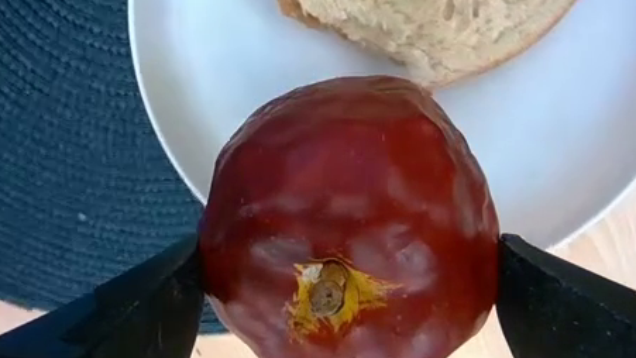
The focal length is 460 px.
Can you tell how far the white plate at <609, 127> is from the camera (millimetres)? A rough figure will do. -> 165 mm
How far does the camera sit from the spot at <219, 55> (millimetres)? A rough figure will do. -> 167 mm
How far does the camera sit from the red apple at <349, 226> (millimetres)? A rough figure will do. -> 85 mm
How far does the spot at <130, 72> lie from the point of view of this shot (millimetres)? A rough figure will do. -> 179 mm
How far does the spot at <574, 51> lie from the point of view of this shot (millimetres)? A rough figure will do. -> 160 mm
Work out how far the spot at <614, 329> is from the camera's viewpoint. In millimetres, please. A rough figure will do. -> 69 mm
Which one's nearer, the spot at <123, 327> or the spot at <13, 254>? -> the spot at <123, 327>
